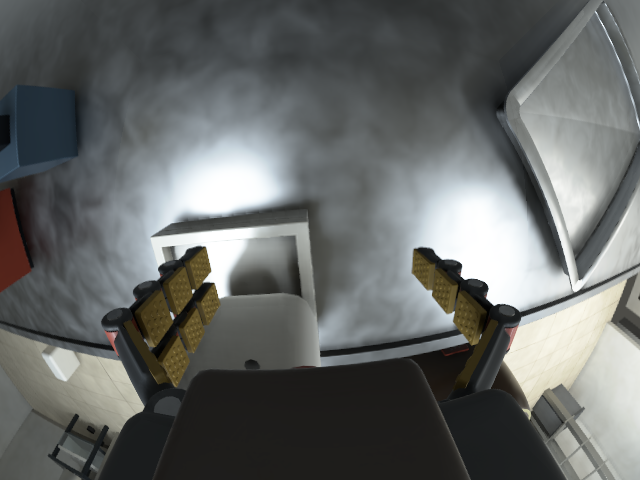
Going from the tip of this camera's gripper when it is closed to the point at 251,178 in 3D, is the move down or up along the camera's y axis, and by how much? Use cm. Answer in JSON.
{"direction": "up", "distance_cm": 8.6}

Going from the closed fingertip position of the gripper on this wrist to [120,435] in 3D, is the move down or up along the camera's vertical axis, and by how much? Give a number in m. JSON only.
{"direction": "down", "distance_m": 0.023}

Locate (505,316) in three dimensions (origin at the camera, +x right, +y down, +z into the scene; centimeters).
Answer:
(7.5, 3.1, 8.6)

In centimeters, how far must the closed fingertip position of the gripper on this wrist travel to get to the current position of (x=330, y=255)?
14.8

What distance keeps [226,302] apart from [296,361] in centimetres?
10.1

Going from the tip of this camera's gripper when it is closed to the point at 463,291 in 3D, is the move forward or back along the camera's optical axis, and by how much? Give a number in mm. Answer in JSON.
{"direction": "back", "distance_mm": 58}

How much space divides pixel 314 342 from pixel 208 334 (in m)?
0.086

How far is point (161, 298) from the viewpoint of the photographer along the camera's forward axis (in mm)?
102

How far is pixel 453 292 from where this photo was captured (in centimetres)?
11.8

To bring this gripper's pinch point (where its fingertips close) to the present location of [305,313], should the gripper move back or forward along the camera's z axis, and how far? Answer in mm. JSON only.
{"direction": "forward", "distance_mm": 60}

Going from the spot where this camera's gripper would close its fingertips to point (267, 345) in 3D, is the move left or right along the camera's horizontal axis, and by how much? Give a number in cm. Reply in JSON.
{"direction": "left", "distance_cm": 3.2}

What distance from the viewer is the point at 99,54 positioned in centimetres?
20.2

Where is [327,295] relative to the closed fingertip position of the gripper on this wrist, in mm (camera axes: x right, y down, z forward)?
(14, 52, 166)

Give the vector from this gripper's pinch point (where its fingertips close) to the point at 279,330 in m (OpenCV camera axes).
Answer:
(-0.026, 0.050, 0.024)

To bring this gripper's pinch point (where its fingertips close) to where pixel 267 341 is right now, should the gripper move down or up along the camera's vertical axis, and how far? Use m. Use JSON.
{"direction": "down", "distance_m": 0.055}

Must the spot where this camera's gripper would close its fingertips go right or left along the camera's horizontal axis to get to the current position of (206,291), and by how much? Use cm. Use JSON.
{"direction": "left", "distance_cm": 6.7}

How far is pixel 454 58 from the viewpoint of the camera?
9.39 inches

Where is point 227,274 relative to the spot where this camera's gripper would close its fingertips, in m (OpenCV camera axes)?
(-0.097, 0.019, 0.110)

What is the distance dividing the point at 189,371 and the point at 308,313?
0.381 feet

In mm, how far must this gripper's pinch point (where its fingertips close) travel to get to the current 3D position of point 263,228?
95
